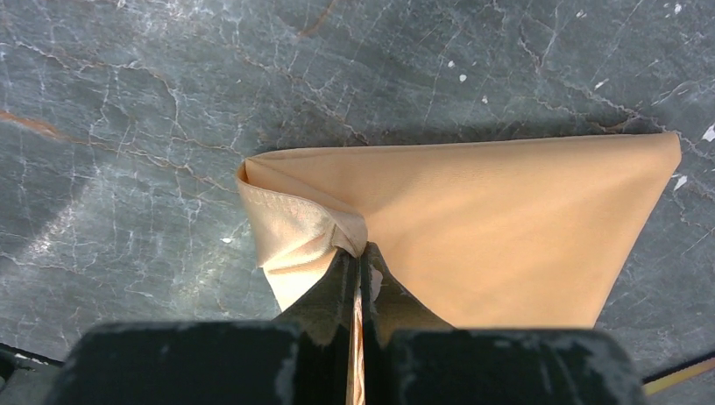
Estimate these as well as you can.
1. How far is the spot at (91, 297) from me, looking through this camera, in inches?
8.3
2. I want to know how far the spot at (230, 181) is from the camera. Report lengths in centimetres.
16.8
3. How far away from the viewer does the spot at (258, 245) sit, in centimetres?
16.2
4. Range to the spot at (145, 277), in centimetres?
20.2
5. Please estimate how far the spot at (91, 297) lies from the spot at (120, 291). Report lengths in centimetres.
1.8
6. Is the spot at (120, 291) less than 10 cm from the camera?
No.
